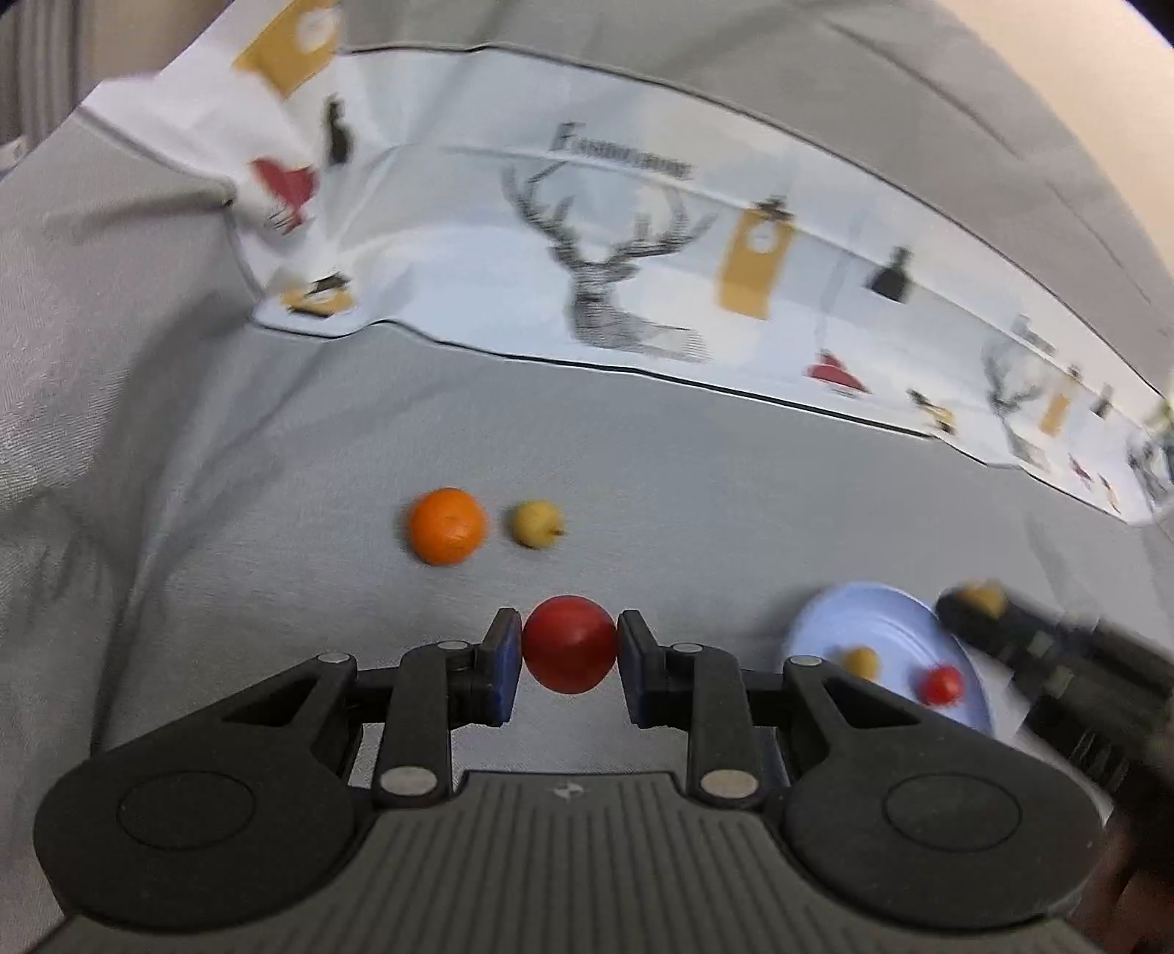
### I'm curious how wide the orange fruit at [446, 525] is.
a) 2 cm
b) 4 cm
b

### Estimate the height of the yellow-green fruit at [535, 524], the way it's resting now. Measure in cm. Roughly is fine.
2 cm

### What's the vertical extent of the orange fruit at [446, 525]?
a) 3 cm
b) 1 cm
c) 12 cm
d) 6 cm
a

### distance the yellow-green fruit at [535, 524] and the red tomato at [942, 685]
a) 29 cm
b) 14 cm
a

